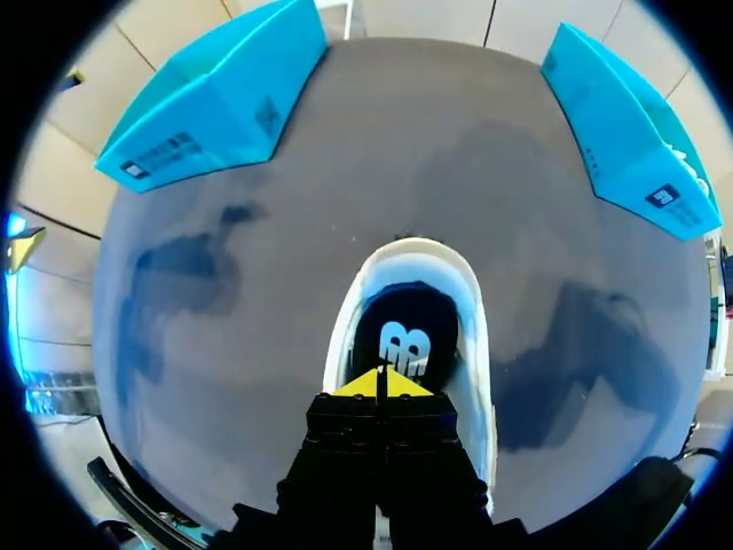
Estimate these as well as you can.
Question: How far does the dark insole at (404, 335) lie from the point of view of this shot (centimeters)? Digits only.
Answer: 12.0

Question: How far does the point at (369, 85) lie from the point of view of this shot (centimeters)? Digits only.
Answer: 24.9

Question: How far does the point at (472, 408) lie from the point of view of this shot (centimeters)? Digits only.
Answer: 10.5

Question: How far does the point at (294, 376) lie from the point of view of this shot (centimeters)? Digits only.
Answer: 20.1

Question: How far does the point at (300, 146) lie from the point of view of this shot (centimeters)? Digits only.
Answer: 23.8

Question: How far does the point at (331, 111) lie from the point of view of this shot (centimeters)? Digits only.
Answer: 24.4

